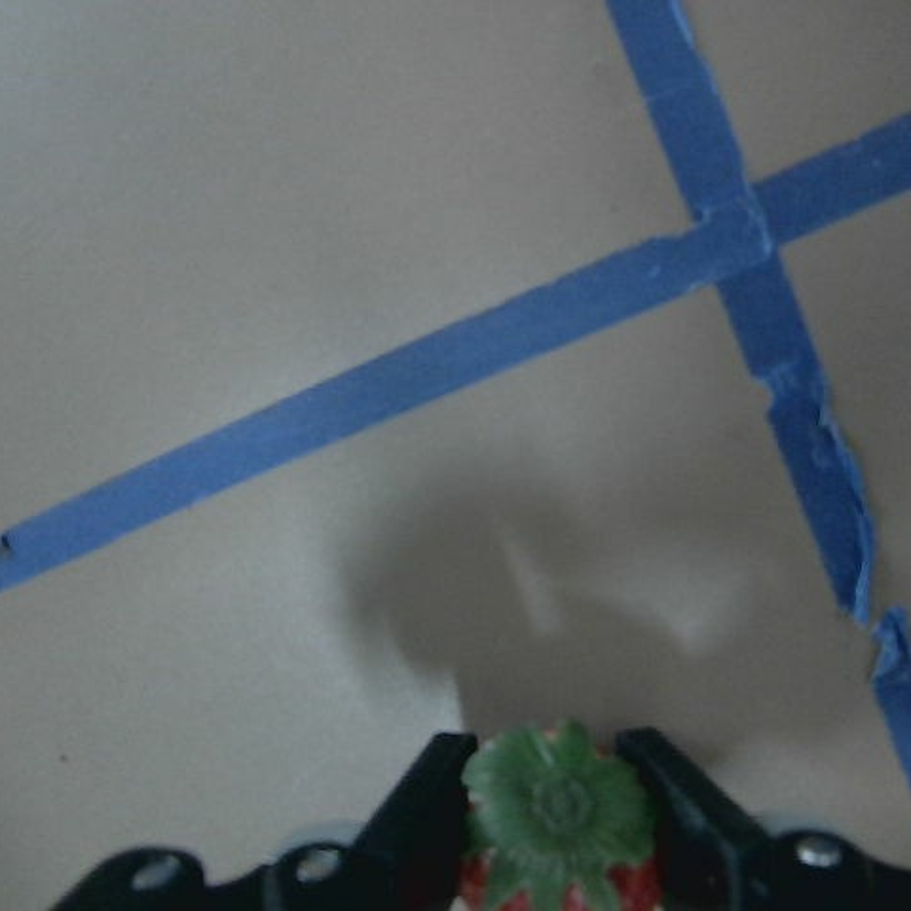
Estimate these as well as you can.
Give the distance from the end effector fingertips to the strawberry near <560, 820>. 1.3 inches from the fingertips.
